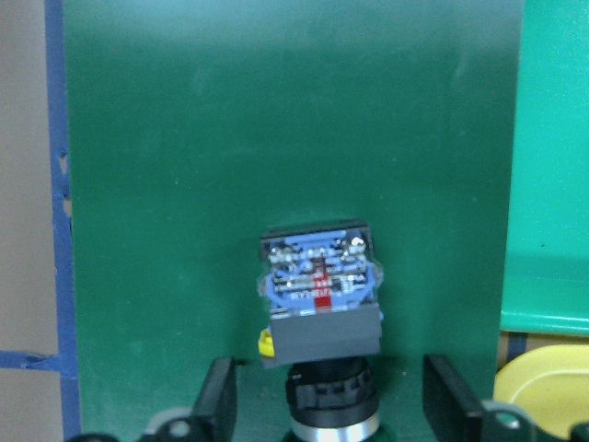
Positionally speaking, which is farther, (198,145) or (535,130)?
(535,130)

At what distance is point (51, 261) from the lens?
0.223 m

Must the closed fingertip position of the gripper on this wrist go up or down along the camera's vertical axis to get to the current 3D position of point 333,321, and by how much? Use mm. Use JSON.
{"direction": "up", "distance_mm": 27}

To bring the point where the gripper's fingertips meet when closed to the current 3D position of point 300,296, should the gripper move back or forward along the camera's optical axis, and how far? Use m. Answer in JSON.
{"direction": "back", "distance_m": 0.030}

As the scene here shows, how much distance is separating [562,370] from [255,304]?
15.1cm

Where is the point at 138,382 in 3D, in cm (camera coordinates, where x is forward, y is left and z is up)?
(15.3, 5.6, -5.8)

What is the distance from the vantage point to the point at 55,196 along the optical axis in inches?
8.61

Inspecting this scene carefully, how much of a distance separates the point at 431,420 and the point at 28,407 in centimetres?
21.5

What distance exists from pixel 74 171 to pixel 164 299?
5.3 cm

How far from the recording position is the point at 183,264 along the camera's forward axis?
0.486ft

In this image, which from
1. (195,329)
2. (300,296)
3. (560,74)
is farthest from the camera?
(560,74)

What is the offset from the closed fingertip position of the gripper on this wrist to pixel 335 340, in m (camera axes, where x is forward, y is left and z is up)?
(-0.031, 0.000, 0.022)

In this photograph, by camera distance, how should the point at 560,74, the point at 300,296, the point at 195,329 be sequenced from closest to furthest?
1. the point at 300,296
2. the point at 195,329
3. the point at 560,74

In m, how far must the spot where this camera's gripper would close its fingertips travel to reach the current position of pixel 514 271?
0.122

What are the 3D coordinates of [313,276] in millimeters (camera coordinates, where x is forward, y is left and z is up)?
(131, -5, -17)

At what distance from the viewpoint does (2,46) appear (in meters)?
0.210

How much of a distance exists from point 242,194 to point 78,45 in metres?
0.071

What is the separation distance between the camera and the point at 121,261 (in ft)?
0.484

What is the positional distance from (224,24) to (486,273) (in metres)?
0.122

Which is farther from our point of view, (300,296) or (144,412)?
(144,412)

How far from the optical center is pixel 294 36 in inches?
5.52

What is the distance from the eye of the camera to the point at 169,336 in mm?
151

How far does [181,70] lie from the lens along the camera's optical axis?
14.0 cm

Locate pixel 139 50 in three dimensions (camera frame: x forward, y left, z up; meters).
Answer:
(0.139, 0.051, 0.056)

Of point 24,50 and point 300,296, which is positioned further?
point 24,50

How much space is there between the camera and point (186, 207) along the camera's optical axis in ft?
0.479
